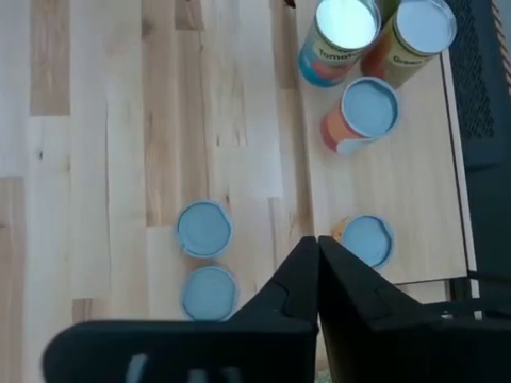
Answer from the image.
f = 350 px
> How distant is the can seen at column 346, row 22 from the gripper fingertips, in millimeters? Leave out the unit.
311
